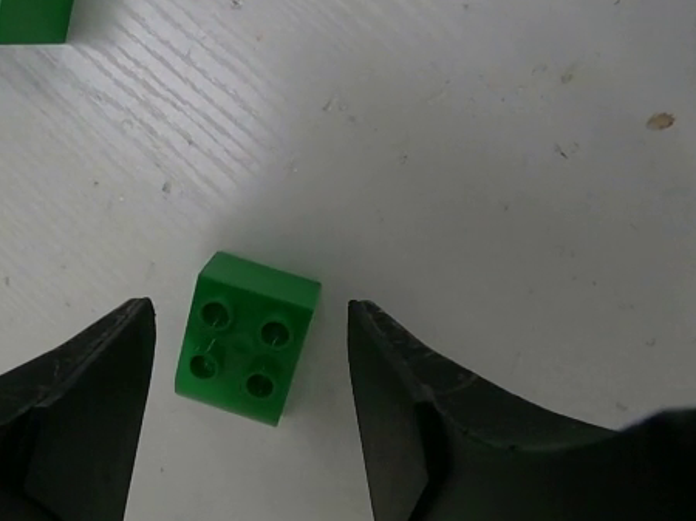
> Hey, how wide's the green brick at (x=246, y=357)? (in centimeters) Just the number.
3.1
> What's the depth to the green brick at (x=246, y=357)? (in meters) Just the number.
0.164
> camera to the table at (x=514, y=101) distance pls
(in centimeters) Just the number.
14.9
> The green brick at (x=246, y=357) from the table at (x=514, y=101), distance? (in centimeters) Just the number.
9.5
